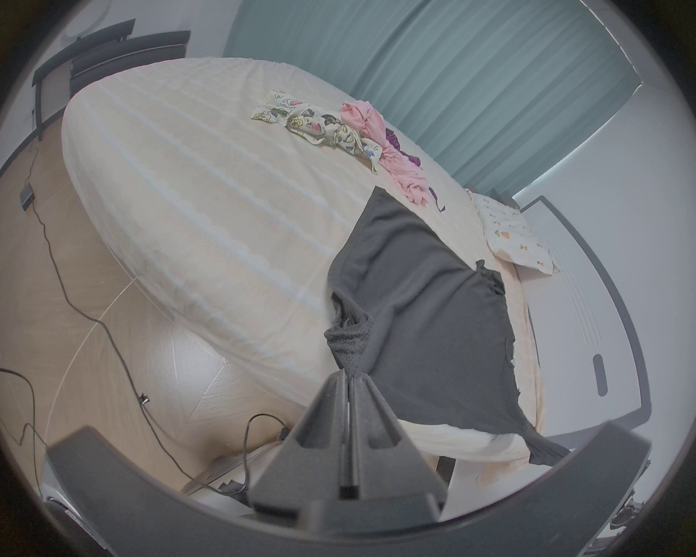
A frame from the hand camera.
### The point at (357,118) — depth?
It's 14.7 inches away.

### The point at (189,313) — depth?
It's 7.1 inches away.

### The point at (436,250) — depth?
It's 16.2 inches away.

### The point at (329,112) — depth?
It's 14.3 inches away.

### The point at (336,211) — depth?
It's 11.9 inches away.

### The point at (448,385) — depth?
It's 9.9 inches away.

